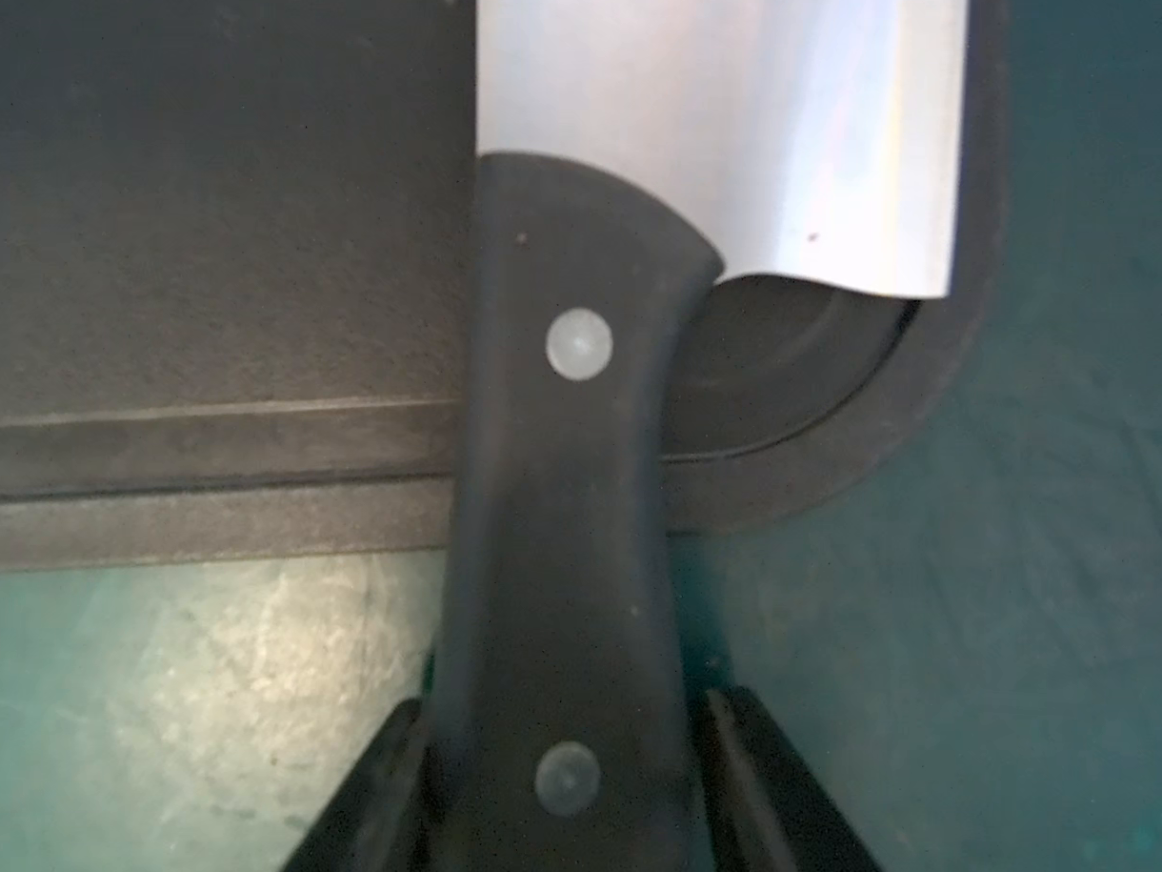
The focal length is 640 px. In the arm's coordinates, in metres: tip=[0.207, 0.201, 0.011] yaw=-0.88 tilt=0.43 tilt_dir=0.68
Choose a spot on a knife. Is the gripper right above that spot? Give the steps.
Knife: at (725, 31)
Going straight down, the gripper lands at: (560, 753)
Gap right in the image ≈ 0.022 m
Gap up in the image ≈ 0.097 m
Image right, in the arm's axes = (cos(yaw), sin(yaw)) = (cos(-0.88), sin(-0.88)) = (0.637, -0.771)
Image up, in the arm's axes = (-sin(yaw), cos(yaw)) = (0.771, 0.637)
Move = gap right × image right + gap up × image up = 0.022 × (0.637, -0.771) + 0.097 × (0.771, 0.637) = (0.089, 0.045) m
Goal = tip + move = (0.207, 0.201) + (0.089, 0.045) = (0.296, 0.246) m
Distance to move = √(0.089² + 0.045²) = 0.100 m
Lined up (within 0.02 m)? 0.100 ≥ 0.02, so no
